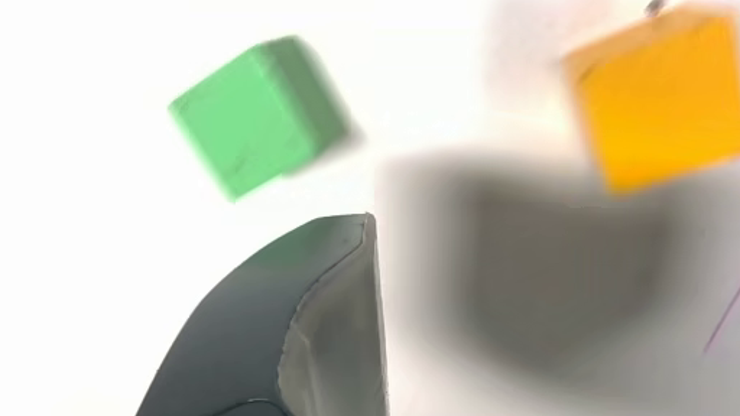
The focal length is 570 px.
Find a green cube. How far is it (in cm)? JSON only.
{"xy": [260, 119], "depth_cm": 18.5}
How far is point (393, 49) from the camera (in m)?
0.20
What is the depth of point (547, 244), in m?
0.23
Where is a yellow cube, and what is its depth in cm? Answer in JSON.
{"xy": [658, 87], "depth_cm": 15.7}
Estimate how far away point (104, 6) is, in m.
0.22
